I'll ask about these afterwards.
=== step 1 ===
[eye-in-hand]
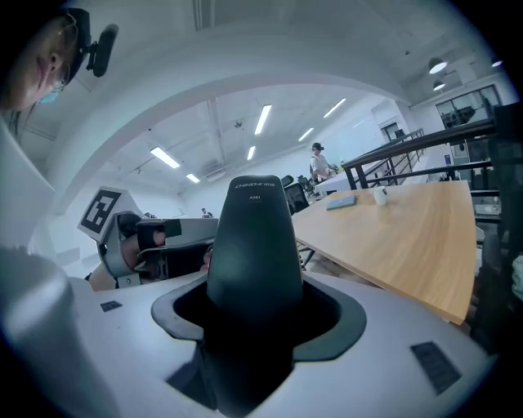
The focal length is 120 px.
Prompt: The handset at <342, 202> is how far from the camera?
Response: Depth: 0.8 meters.

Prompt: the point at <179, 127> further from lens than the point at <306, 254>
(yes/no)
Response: yes

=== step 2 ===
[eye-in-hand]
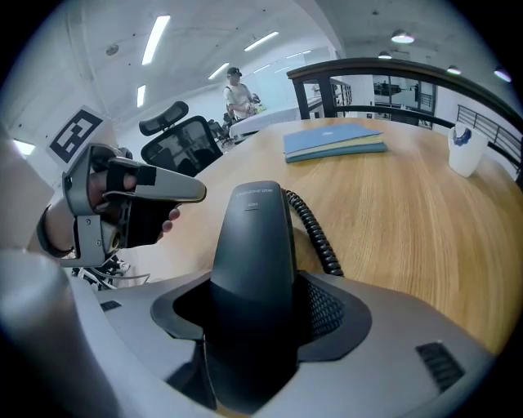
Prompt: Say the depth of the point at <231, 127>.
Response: That's 1.5 meters.

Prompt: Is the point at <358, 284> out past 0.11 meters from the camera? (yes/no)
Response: no

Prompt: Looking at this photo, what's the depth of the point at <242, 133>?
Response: Estimated at 1.4 meters.

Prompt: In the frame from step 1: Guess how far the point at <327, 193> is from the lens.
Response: Approximately 2.2 meters.

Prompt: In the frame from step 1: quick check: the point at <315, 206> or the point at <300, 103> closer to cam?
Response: The closer one is the point at <315, 206>.

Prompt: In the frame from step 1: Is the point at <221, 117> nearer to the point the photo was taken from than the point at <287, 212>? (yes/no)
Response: no

